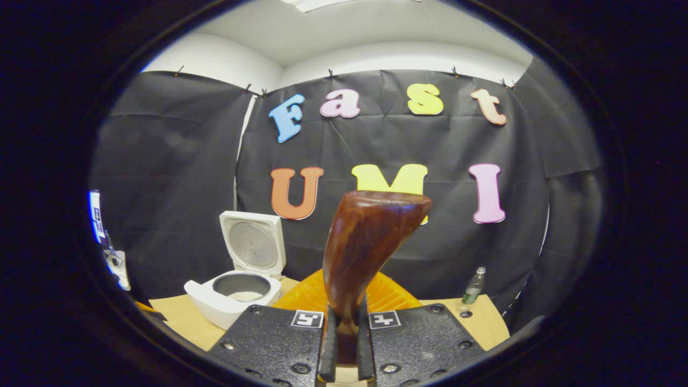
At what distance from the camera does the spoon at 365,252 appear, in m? Somewhere near 0.061 meters.
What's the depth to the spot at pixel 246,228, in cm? Around 46.9 centimeters.
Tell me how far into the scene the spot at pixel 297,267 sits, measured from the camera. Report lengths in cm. 80.1 centimeters or so.
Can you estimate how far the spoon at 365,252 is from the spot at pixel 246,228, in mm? Estimated: 525 millimeters.
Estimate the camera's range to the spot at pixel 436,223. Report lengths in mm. 659 millimeters from the camera.
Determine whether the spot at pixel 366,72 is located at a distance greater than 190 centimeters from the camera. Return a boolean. false
